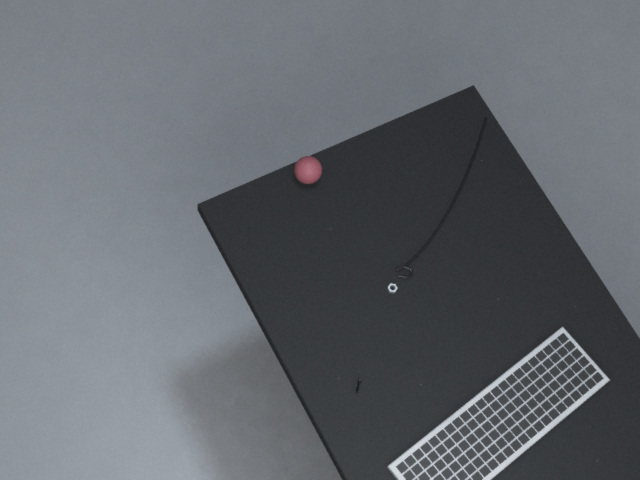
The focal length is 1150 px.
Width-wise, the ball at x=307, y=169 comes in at 0.05 m.
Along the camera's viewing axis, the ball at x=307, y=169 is 2.20 m out.
